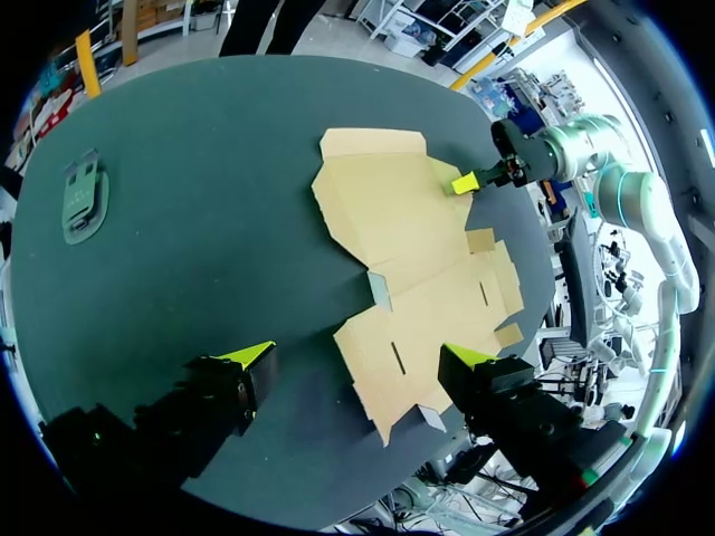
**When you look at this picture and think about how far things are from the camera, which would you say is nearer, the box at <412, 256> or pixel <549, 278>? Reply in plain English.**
That would be the box at <412, 256>.

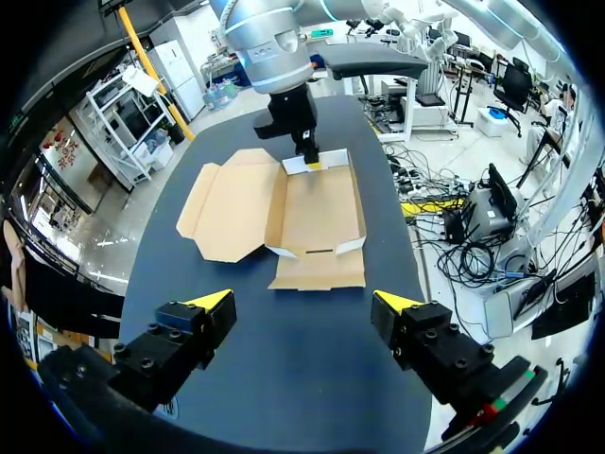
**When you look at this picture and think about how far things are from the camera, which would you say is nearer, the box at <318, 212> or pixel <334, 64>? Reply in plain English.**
That would be the box at <318, 212>.

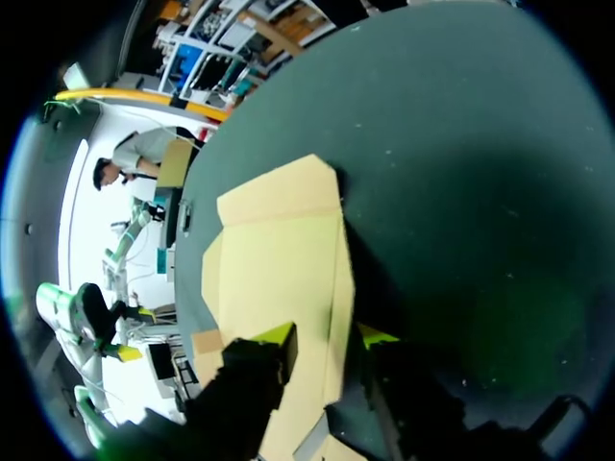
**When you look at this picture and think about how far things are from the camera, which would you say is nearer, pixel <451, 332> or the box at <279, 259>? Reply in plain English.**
That would be pixel <451, 332>.

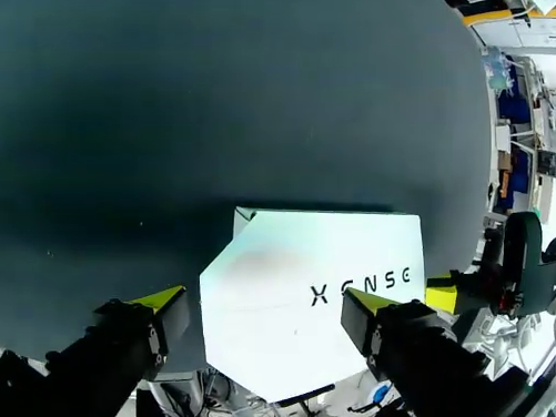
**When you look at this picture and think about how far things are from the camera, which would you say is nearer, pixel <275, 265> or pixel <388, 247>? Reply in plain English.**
That would be pixel <275, 265>.

